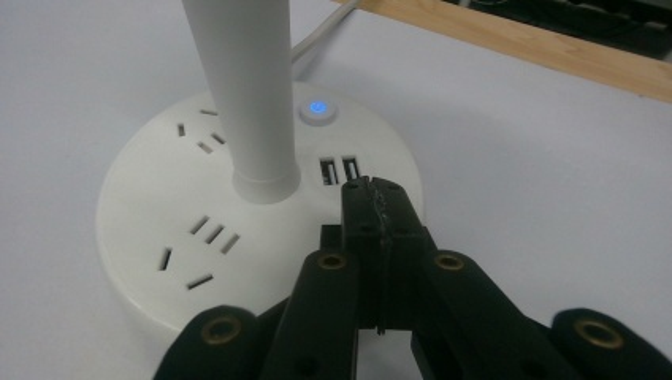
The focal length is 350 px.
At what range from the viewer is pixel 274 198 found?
0.12 meters

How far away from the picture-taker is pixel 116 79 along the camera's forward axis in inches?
7.76

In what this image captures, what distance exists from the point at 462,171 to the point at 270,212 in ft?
0.34

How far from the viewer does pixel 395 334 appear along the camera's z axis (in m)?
0.11

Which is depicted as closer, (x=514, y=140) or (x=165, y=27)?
(x=514, y=140)

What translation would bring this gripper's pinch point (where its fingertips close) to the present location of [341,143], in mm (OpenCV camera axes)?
(-6, -25, 25)

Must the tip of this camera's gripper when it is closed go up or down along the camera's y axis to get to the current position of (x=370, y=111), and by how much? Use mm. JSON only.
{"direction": "up", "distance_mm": 41}

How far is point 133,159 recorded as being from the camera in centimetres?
12.7

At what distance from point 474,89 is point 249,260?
0.18 metres

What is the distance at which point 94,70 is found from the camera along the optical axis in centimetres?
20.1

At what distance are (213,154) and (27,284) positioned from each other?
0.08 m

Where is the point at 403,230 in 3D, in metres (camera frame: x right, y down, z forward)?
(0.015, 0.009, 0.078)

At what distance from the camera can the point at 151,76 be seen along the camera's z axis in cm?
20.1

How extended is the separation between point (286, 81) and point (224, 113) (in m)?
0.02

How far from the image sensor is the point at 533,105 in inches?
8.17

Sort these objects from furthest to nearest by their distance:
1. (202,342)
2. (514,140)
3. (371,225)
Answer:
(514,140) → (371,225) → (202,342)

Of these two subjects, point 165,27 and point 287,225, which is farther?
point 165,27

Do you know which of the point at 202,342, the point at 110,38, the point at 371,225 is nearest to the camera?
the point at 202,342

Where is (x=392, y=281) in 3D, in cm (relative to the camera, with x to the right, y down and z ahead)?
(1.3, 2.0, 7.7)

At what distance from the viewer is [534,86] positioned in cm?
21.9

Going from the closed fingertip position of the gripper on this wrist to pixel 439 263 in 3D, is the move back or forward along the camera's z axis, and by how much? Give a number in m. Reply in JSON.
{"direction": "back", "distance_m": 0.040}

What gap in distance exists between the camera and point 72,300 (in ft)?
0.41

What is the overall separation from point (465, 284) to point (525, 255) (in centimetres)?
9.9

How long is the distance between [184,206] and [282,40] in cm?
6.7

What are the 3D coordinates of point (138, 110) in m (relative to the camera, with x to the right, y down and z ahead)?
(-0.106, -0.043, 0.184)

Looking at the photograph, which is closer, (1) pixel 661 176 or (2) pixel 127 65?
(1) pixel 661 176

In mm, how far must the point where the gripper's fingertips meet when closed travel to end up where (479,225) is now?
70
